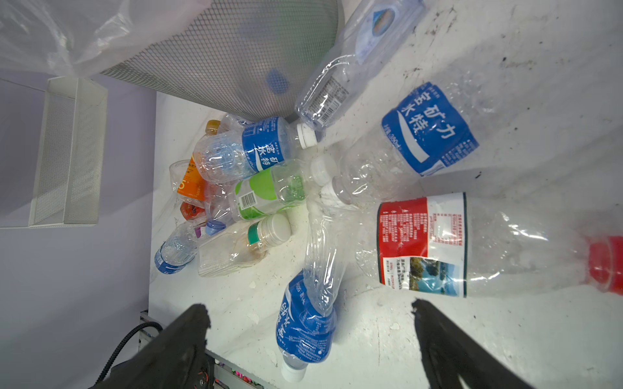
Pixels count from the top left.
<question>Rebuilding this photo as paper cutout layers, should the red-and-white label @ (422, 231) be placed in front of the white cap @ (308, 139)?
[1] yes [2] no</question>
<answer>1</answer>
<question>To make the red-and-white label @ (422, 231) bump the white cap @ (308, 139) by a sideways shove, should the shove go rightward or leftward, as the camera sees it?
[1] rightward [2] leftward</question>
<answer>2</answer>
<question>Would sliding the red-and-white label @ (422, 231) leftward in the image start closing the horizontal gap to the white cap @ (308, 139)?
[1] no [2] yes</question>
<answer>2</answer>
<question>In a top-to-bottom list of what's in the photo, would the blue label @ (425, 127) be placed after the red-and-white label @ (422, 231)?
[1] yes [2] no</question>
<answer>2</answer>
